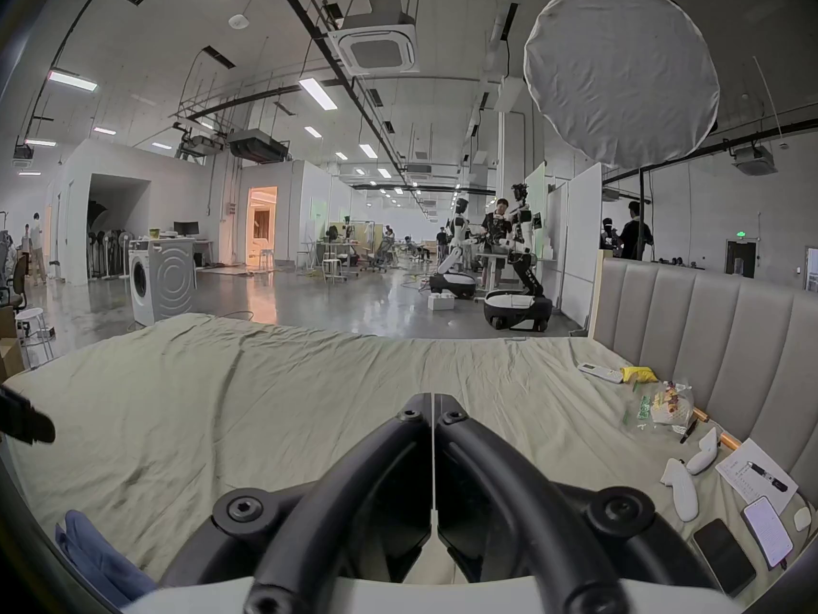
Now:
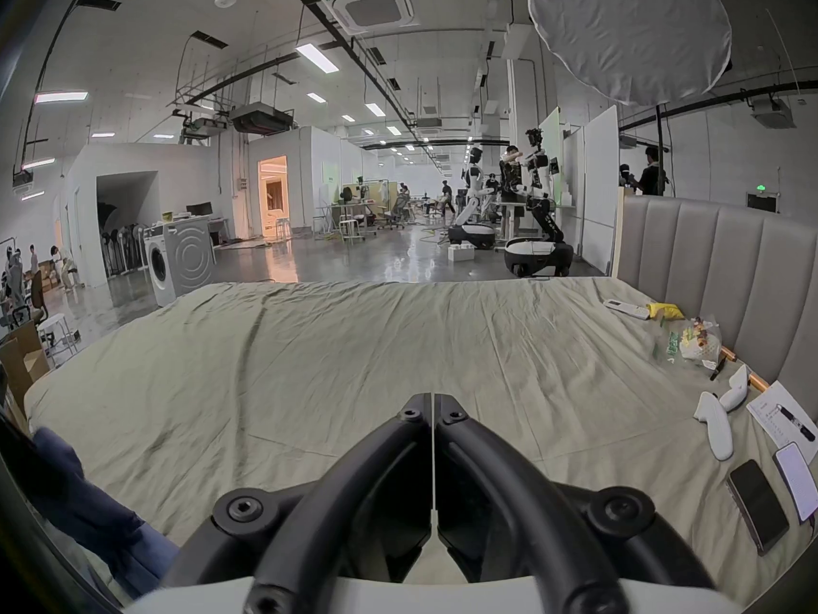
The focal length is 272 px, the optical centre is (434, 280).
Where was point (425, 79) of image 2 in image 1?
[418, 125]
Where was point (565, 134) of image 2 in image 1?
[550, 188]
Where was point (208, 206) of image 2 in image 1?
[195, 225]
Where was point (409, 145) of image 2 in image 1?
[398, 189]
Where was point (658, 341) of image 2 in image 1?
[630, 406]
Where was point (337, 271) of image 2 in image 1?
[316, 310]
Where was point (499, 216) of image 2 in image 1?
[481, 266]
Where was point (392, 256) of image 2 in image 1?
[372, 300]
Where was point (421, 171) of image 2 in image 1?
[408, 215]
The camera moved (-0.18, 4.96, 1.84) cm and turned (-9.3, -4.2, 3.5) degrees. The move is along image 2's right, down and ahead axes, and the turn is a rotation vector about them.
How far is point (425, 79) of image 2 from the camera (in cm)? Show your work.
Match in image 1: (418, 125)
Lens distortion: too large to triangulate
Depth ~ 624.5 cm
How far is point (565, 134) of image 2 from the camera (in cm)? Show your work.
Match in image 1: (550, 188)
Lens distortion: too large to triangulate
Depth ~ 349.1 cm
